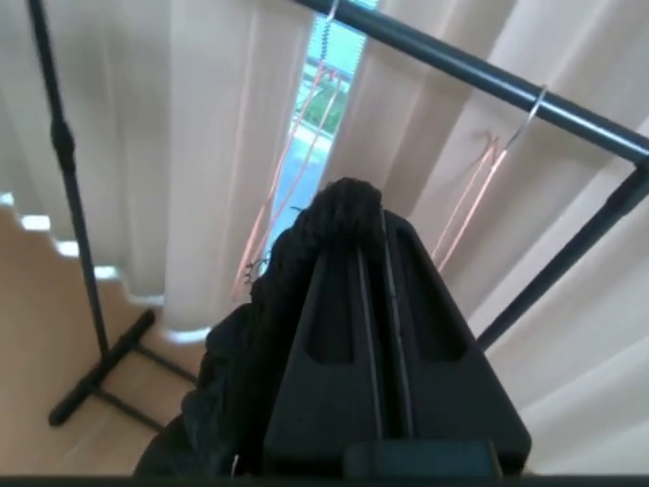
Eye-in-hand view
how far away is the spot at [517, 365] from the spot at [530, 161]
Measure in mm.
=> 484
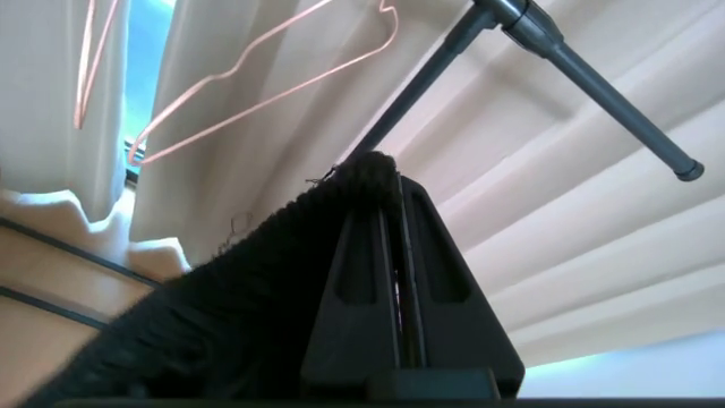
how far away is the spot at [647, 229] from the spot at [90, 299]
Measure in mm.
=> 1409
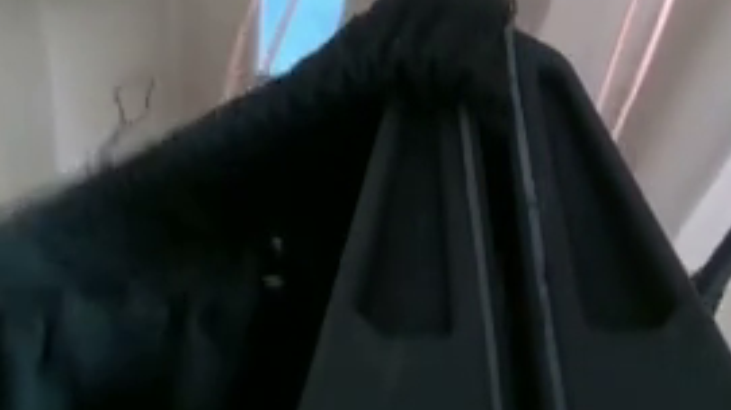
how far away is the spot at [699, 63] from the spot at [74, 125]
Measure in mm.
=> 717
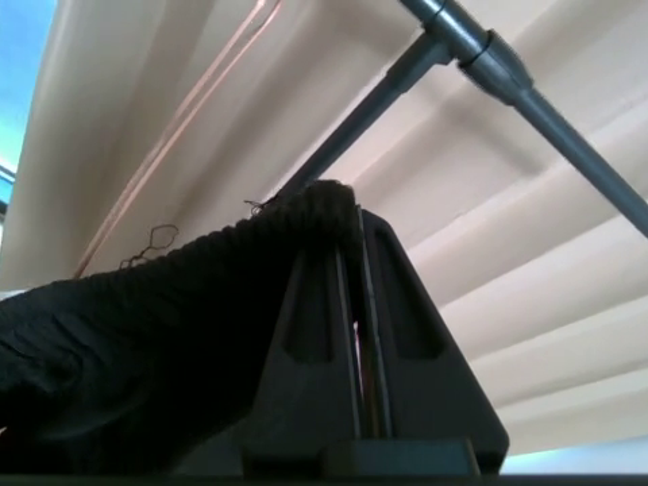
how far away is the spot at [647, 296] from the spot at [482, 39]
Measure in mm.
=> 629
